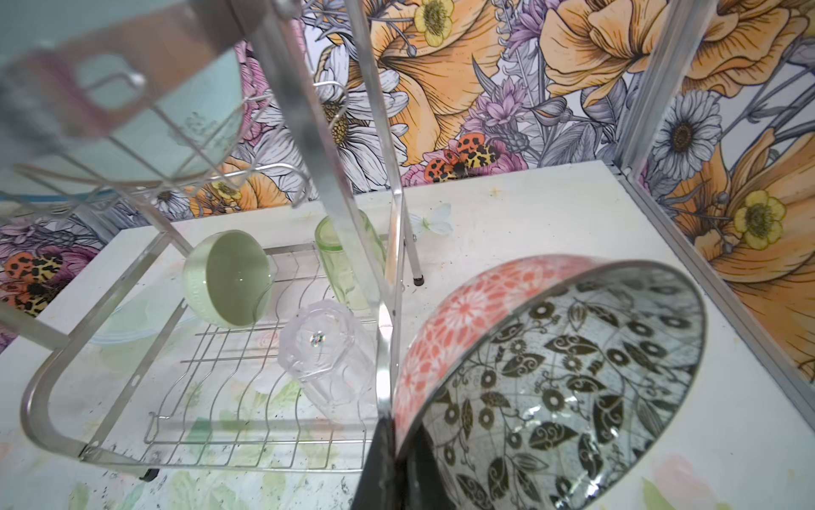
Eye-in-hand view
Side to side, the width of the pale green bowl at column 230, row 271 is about 4 inches.
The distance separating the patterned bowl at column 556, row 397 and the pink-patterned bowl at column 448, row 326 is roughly 4 inches.
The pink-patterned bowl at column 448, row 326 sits 3 inches from the camera.
